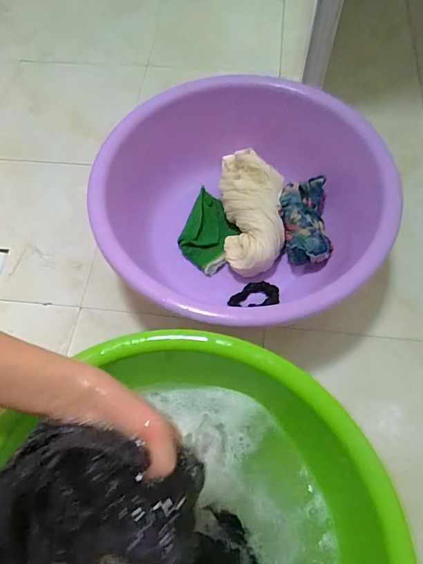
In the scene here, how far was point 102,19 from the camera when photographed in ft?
3.120

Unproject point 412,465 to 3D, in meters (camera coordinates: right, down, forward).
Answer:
(0.263, 0.241, 0.540)

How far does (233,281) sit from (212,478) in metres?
0.303

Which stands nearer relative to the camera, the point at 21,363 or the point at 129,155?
the point at 21,363

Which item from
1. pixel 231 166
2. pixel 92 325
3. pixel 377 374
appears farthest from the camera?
pixel 231 166

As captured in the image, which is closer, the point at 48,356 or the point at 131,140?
the point at 48,356

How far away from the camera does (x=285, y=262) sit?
2.277 feet

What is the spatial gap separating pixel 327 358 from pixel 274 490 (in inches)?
8.00

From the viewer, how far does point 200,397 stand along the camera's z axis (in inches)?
21.05

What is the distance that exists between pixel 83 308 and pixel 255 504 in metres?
0.386

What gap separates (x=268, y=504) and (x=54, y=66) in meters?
0.971

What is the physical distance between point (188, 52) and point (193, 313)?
0.838 meters

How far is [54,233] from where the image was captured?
726 millimetres

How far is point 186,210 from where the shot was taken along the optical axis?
0.771m

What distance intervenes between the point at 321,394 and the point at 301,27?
88.3cm

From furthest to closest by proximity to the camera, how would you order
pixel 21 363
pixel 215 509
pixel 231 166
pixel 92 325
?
pixel 231 166
pixel 92 325
pixel 215 509
pixel 21 363

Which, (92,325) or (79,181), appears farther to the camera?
(79,181)

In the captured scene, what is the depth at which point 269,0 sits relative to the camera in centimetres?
102.2

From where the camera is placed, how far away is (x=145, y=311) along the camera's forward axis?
2.174 feet

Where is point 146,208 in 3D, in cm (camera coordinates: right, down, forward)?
(-11.8, -13.3, 74.6)

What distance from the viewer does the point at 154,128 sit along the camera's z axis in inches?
26.51

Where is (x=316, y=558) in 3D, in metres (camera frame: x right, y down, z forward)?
(0.117, 0.306, 0.455)

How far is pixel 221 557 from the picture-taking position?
1.452 ft
